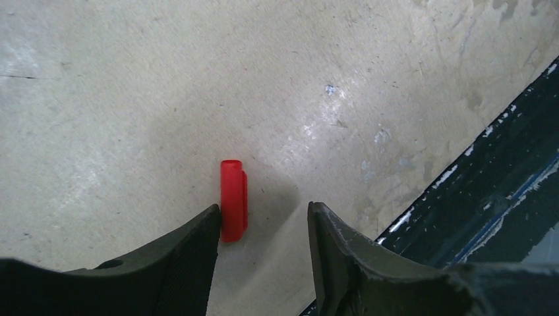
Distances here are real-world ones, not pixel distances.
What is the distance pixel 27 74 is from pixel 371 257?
0.495ft

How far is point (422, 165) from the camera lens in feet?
0.61

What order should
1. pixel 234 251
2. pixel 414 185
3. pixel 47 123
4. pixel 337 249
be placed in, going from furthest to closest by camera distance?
pixel 414 185 → pixel 234 251 → pixel 47 123 → pixel 337 249

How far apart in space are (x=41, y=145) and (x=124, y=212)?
1.80 inches

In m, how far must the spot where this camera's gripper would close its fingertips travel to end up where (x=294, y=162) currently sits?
0.03

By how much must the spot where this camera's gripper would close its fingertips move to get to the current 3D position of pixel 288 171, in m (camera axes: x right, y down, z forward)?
(0.010, -0.018, 0.011)

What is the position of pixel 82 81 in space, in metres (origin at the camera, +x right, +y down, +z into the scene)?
(-0.089, -0.035, 0.123)

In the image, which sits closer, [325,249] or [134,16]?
[325,249]

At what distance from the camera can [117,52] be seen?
0.410 feet

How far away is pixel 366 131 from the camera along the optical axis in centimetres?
17.0

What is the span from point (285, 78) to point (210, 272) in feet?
0.33

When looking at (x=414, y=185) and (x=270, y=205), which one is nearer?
(x=270, y=205)

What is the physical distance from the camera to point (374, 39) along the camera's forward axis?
16.0 cm

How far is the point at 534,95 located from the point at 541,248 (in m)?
0.13

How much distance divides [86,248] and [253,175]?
8.9 centimetres

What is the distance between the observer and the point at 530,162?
21.1cm

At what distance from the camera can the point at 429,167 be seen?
0.19 m

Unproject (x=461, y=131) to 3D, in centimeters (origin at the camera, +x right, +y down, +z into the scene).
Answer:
(12.1, -2.0, 19.2)

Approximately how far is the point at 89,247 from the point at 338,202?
13.4 centimetres

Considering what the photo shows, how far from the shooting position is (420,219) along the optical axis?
19.3cm

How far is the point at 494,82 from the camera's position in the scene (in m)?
0.19

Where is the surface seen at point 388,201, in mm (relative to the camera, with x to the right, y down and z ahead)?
(68, 27, 184)

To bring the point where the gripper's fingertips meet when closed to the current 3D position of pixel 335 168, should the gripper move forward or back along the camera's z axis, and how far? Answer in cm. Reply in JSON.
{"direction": "forward", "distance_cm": 2.0}

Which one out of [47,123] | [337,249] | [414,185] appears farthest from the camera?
[414,185]

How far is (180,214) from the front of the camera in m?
0.15

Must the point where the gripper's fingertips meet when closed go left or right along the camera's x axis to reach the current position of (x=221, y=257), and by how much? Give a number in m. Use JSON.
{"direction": "left", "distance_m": 0.018}

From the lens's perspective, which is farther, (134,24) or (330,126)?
(330,126)
